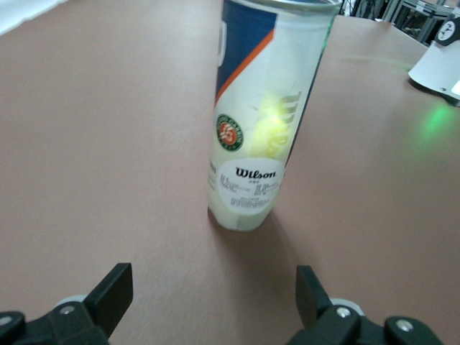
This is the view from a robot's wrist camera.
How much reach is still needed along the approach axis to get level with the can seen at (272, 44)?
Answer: Approx. 1.0 cm.
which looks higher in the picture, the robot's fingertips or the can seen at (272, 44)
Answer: The can seen at (272, 44).
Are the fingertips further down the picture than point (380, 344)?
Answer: No.
